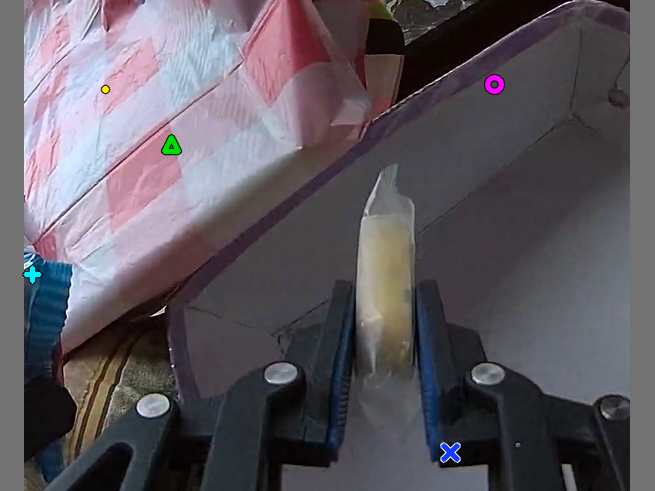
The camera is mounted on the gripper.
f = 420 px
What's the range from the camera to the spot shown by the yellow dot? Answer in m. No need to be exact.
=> 0.29 metres
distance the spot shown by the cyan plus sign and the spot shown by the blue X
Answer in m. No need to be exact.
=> 0.11 metres
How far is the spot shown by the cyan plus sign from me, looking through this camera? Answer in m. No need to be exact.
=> 0.09 metres
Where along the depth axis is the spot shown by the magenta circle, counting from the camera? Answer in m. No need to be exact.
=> 0.21 metres
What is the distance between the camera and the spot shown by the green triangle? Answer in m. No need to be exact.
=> 0.22 metres
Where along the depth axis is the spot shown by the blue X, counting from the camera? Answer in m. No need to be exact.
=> 0.07 metres
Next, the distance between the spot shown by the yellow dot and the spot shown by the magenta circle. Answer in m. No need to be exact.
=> 0.29 metres
